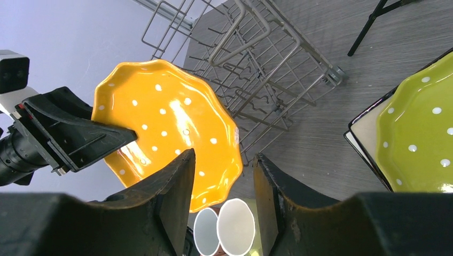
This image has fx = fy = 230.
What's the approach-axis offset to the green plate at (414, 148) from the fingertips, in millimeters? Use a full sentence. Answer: The along-axis distance from the fingertips to the green plate at (414, 148) works out to 67 mm.
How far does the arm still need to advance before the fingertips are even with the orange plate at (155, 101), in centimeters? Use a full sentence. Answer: The gripper's remaining advance to be level with the orange plate at (155, 101) is 10.8 cm.
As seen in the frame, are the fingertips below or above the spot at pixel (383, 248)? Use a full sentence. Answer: In the frame, the fingertips are above the spot at pixel (383, 248).
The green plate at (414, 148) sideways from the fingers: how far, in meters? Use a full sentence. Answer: The sideways correction needed to align the end effector with the green plate at (414, 148) is 0.215 m to the right.
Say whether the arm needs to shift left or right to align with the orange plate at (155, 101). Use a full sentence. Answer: The orange plate at (155, 101) is positioned to the gripper's left.
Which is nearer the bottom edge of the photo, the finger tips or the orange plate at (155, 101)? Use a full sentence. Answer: The finger tips are nearer the bottom of the photo than the orange plate at (155, 101).
